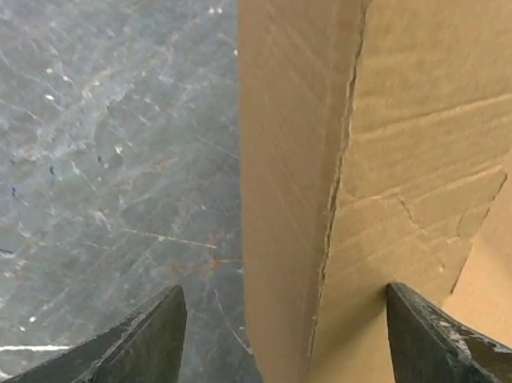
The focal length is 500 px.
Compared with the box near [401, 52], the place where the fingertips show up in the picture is lower.
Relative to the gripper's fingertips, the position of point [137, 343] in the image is lower.
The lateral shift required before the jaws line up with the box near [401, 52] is 0.024 m right.
